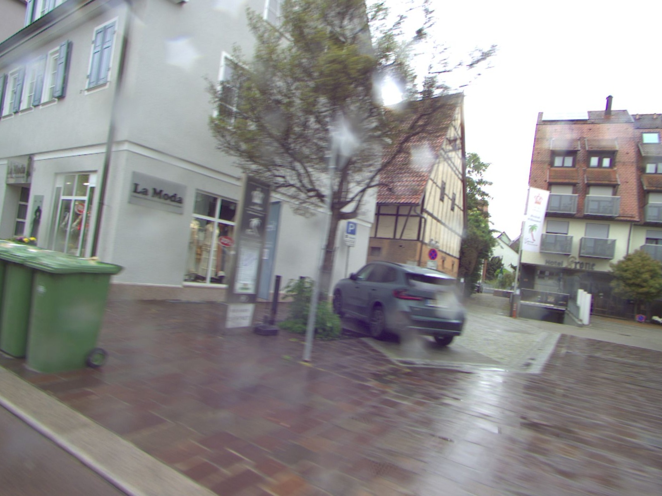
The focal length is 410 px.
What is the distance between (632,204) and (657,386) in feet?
85.3

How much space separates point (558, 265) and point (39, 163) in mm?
30721

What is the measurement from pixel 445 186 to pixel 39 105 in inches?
735

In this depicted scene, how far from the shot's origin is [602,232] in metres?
28.6

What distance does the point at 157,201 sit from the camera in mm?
8832

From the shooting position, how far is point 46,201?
1047 centimetres

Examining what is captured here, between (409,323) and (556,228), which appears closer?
(409,323)

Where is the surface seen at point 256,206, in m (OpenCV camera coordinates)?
(-1.25, -0.67, 6.98)

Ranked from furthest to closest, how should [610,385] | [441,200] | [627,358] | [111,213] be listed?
[441,200], [627,358], [111,213], [610,385]

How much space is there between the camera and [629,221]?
27.5 m

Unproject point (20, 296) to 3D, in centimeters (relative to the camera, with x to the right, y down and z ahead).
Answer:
(-318, 48, 426)

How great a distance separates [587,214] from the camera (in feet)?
91.4

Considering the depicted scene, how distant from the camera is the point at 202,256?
10.7 metres

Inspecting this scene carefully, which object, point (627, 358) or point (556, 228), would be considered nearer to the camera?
point (627, 358)

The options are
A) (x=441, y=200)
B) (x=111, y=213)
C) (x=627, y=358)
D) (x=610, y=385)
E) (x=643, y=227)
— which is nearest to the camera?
(x=610, y=385)

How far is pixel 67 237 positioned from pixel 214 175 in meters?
3.64

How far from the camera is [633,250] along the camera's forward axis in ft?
93.8

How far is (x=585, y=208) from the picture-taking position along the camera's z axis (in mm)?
28438

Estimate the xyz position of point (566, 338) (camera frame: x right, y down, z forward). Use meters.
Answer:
(8.44, 3.13, 14.31)

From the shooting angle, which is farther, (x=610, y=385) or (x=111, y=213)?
(x=111, y=213)

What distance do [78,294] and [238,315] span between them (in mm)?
3072

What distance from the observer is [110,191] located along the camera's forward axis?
334 inches

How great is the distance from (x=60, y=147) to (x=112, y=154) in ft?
8.69
